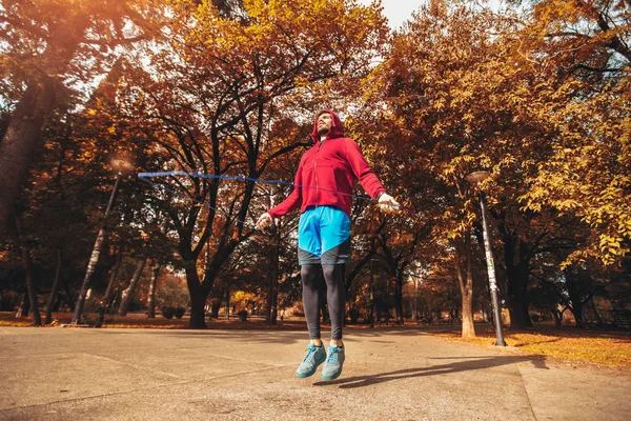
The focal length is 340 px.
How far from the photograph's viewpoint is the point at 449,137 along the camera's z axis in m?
11.1

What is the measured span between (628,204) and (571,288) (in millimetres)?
31844

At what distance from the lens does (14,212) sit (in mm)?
14008

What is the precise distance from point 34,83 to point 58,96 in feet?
2.50

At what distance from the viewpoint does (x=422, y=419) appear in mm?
1834

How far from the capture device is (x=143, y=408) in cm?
181

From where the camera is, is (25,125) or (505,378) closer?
(505,378)

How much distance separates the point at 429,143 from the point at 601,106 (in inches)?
179

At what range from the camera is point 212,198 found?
1603cm

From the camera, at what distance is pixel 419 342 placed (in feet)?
26.8

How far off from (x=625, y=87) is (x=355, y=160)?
851cm

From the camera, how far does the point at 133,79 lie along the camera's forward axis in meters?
13.0

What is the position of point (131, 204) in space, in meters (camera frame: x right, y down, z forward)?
(-8.16, -0.26, 15.17)

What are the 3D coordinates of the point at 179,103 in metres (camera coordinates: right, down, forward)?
(-5.80, -4.54, 14.52)

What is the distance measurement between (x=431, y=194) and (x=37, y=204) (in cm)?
1597

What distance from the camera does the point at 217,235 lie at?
27641 mm

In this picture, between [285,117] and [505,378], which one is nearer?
[505,378]

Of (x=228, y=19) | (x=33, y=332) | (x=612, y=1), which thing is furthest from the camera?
(x=228, y=19)

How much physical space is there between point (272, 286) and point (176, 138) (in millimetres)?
12534

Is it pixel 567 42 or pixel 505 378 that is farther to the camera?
pixel 567 42

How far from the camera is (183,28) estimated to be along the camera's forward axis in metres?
12.5

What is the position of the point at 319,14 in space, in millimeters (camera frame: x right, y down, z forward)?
(129, -6877, 11961)

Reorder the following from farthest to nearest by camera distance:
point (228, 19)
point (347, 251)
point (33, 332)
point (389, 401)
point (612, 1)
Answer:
1. point (228, 19)
2. point (612, 1)
3. point (33, 332)
4. point (347, 251)
5. point (389, 401)
